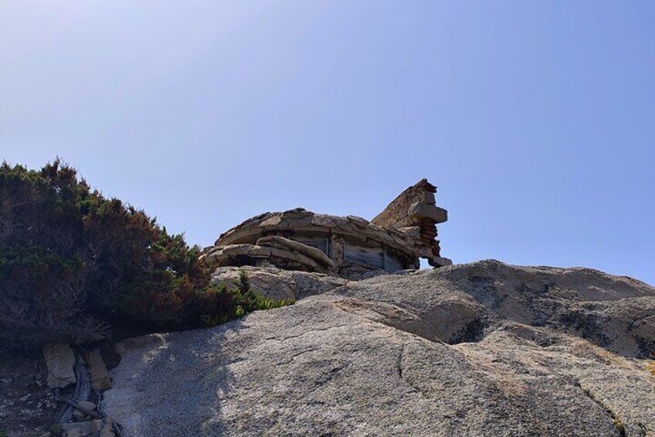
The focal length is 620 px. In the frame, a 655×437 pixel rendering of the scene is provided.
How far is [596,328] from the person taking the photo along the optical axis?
286 inches

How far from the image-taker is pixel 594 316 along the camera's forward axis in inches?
295

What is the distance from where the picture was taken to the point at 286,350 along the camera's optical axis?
6148mm

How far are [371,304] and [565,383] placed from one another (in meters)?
2.94

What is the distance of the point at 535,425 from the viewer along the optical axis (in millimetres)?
4422

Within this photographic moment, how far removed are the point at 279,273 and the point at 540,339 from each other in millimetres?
4634

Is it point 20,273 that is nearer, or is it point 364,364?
point 364,364

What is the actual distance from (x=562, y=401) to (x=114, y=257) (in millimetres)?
5343

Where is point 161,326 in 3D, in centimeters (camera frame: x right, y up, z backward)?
(-204, -131, -761)

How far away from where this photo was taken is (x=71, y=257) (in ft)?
24.0

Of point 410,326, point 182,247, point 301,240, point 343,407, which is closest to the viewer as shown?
point 343,407

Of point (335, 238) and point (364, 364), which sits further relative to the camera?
point (335, 238)

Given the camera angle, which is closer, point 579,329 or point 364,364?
point 364,364

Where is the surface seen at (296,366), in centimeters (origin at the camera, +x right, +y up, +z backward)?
(-29, -135, -571)

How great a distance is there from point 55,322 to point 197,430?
2526mm

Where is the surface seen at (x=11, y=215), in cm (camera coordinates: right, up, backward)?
(-368, 4, -723)

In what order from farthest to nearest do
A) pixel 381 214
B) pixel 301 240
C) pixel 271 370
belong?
pixel 381 214 > pixel 301 240 > pixel 271 370

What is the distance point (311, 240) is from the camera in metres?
14.9

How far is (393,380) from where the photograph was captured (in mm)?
5145

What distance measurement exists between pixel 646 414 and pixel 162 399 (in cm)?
410

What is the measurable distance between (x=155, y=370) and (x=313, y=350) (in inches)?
68.7

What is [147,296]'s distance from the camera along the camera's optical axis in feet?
23.9

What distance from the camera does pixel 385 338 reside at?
596 cm
